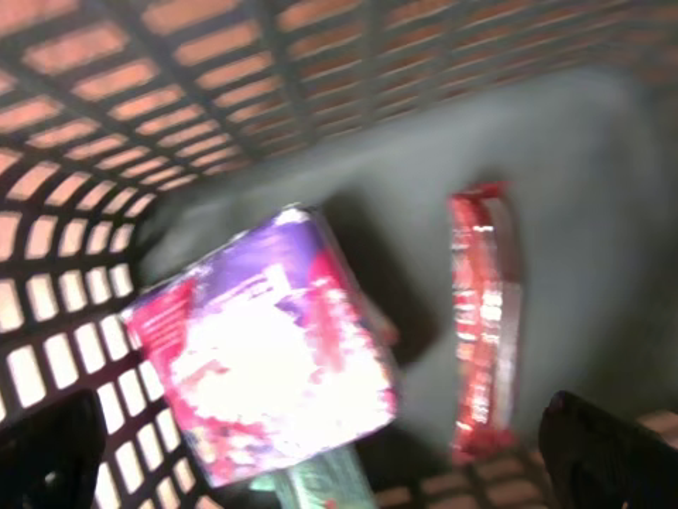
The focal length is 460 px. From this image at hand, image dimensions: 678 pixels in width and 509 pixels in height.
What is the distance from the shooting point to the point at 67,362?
0.758ft

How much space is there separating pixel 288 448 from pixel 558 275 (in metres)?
0.21

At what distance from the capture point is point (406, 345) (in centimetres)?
31.7

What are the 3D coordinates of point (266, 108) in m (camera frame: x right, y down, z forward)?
(-0.035, -0.069, 0.216)

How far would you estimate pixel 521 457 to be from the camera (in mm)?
299

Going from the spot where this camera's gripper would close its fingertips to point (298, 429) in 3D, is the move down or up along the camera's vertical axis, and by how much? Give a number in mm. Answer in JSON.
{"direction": "down", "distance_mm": 56}

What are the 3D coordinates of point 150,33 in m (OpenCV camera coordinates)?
(-0.057, -0.067, 0.136)

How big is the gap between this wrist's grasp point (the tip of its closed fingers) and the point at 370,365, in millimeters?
137

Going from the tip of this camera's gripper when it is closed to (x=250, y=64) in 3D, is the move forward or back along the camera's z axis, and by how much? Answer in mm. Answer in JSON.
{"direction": "forward", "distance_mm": 78}

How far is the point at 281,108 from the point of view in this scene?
0.22 meters

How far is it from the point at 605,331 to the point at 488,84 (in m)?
0.18

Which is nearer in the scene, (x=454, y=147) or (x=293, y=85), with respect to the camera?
(x=293, y=85)

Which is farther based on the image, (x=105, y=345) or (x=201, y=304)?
(x=105, y=345)

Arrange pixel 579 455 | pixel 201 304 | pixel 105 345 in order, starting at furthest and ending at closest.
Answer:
pixel 105 345
pixel 201 304
pixel 579 455

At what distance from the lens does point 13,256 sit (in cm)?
21.2

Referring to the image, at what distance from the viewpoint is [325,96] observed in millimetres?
225

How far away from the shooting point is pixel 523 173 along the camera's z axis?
1.011 ft

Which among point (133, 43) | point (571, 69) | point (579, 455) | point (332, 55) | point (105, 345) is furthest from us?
point (571, 69)

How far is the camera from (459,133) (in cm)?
30.6

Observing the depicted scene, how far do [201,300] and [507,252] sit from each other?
0.650ft

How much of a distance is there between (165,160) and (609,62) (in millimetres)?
274

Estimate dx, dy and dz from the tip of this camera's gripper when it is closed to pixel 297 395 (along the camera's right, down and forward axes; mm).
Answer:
(-16, 38, 139)

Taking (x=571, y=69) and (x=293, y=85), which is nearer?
(x=293, y=85)

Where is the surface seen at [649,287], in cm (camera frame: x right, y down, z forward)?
(20.4, 2.2, 31.0)

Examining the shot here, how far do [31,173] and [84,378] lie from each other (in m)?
0.11

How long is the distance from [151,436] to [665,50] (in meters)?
0.38

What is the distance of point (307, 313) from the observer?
0.23m
